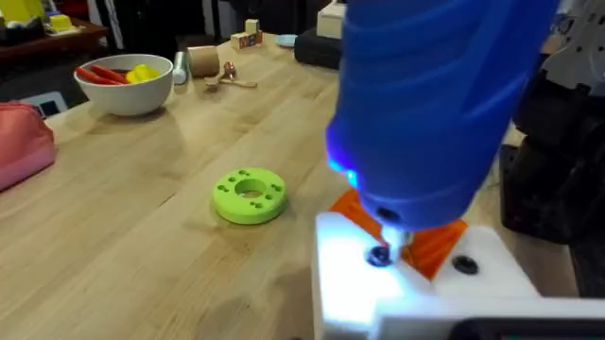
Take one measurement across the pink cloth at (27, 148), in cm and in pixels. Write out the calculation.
Real size ≈ 10.0 cm
Edges: (27, 103), (27, 178)
Size in pixels = 178 - 103 = 75 px
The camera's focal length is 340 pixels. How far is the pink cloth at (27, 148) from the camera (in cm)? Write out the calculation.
Distance from the camera = focal length × real size / size in pixels = 340 × 10.0 / 75 = 45.3 cm
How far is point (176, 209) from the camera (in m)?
0.411
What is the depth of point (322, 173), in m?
0.481
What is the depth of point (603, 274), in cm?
34.6
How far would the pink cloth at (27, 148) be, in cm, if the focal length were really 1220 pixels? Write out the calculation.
Distance from the camera = focal length × real size / size in pixels = 1220 × 10.0 / 75 = 162.7 cm
